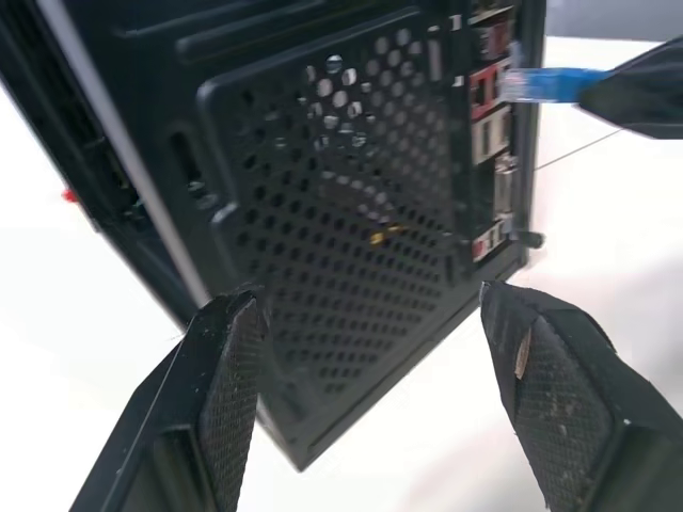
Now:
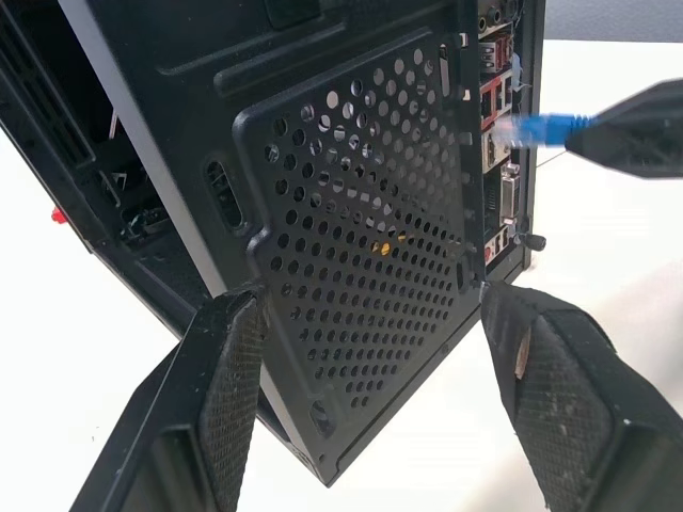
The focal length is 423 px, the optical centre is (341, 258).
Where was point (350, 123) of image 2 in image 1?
[328, 101]
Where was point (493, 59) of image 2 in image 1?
[489, 45]
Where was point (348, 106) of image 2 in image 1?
[325, 83]
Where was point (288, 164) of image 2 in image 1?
[258, 139]
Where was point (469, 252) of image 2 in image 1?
[459, 244]
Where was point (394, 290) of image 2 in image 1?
[374, 277]
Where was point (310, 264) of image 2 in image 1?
[279, 242]
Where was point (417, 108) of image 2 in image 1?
[402, 90]
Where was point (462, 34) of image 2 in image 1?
[453, 17]
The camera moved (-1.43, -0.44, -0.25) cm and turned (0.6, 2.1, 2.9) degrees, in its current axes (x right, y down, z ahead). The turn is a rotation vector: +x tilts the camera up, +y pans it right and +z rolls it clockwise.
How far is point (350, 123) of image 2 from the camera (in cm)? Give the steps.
Match in image 1: (328, 101)
Lens distortion: small
Corrected for the turn = (328, 101) rotated by (-0.6, -2.1, -2.9) degrees = (305, 107)
Disparity in x = 305 - 350 = -45 px
Pixels from centre = 305 - 341 = -36 px
Depth = (focal length * move right - pixels from centre * move ahead) / disparity = (423 * (-1.43) - (-36) * (-0.25)) / (-45) = (-604.89 - 9) / (-45) = -613.89 / (-45) = 13.6 cm
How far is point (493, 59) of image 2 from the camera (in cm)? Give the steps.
Match in image 1: (489, 45)
Lens distortion: small
Corrected for the turn = (489, 45) rotated by (-0.6, -2.1, -2.9) degrees = (460, 46)
Disparity in x = 460 - 493 = -33 px
Pixels from centre = 460 - 341 = 119 px
Depth = (focal length * move right - pixels from centre * move ahead) / disparity = (423 * (-1.43) - 119 * (-0.25)) / (-33) = (-604.89 - (-29.75)) / (-33) = -575.14 / (-33) = 17.4 cm
